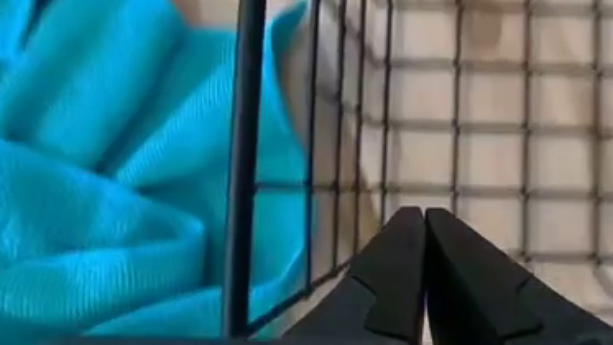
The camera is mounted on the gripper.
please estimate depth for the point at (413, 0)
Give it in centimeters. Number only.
21.6

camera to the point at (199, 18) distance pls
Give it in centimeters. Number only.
22.6

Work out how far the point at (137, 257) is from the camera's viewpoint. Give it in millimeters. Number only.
204

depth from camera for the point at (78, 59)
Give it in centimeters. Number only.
22.1

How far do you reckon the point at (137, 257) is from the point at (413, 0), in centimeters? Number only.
14.7

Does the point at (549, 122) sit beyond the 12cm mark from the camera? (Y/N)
Y.

